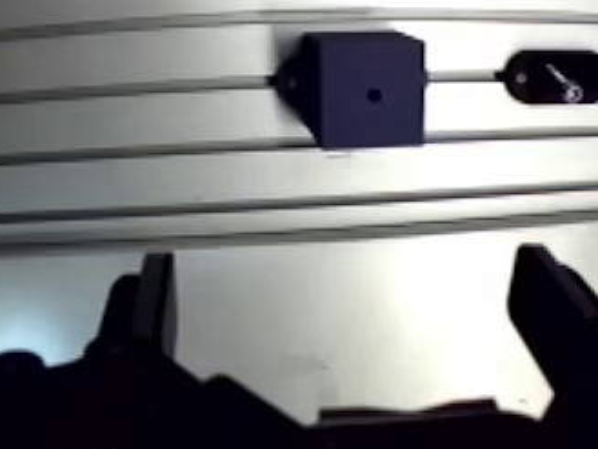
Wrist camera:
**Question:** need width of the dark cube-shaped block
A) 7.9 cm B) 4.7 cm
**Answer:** A

